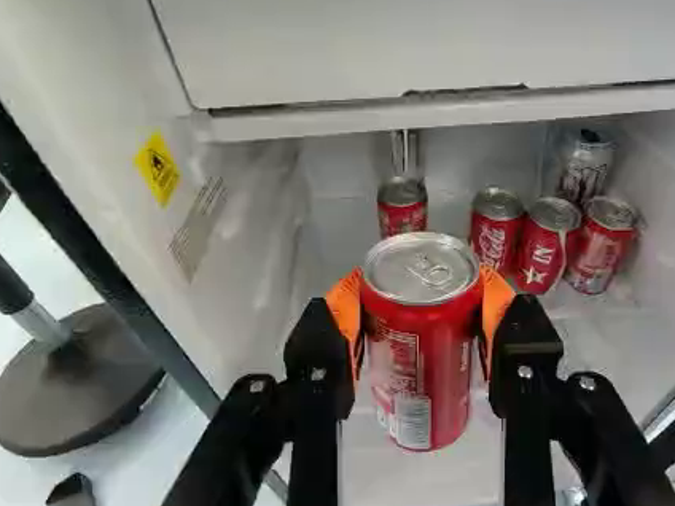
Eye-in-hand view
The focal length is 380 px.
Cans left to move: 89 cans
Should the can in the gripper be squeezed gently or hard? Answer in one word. Gently
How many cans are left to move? 89 cans
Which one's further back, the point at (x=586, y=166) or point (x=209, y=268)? The point at (x=586, y=166)
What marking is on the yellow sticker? A black flame warning symbol
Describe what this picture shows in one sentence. A gripper with orange fingertips holds a red soda can in front of an open fridge with more cans inside.
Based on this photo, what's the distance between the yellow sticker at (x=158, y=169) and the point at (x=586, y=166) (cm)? 37.9cm
